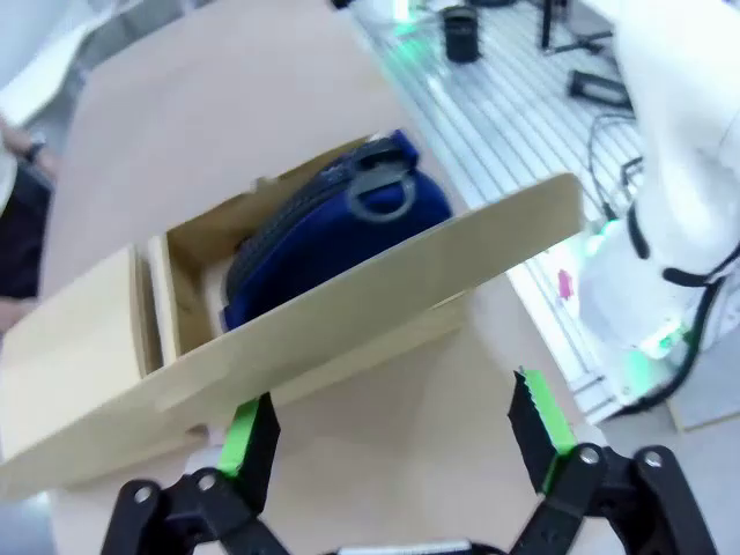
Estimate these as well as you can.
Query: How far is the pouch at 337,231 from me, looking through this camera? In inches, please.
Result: That's 10.5 in.
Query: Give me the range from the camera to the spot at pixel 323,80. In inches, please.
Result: Maybe 22.0 in.
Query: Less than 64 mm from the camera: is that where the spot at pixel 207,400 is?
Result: Nope
